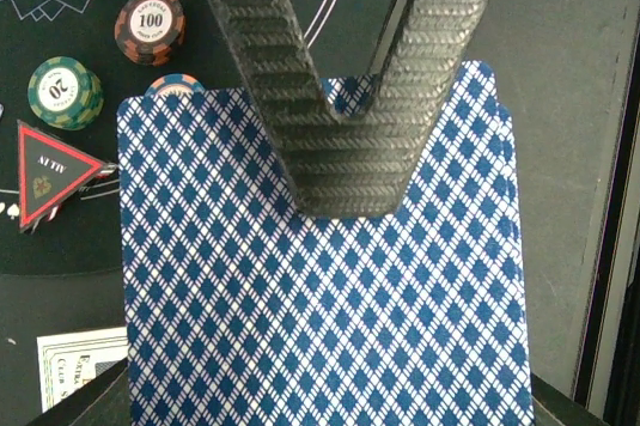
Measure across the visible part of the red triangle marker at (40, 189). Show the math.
True size ≈ 5.7 cm
Edges: (20, 230), (64, 143)
Size in pixels = √((64 − 20)² + (230 − 143)²) = 97 px
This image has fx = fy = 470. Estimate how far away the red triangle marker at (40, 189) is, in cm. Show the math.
Depth = focal length × true size ÷ size in pixels = 470 × 5.7 ÷ 97 = 27.6 cm
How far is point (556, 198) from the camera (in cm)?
24.5
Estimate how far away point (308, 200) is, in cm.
6.9
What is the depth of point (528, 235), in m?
0.245
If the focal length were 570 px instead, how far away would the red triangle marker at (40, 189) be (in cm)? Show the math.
Depth = focal length × true size ÷ size in pixels = 570 × 5.7 ÷ 97 = 33.5 cm
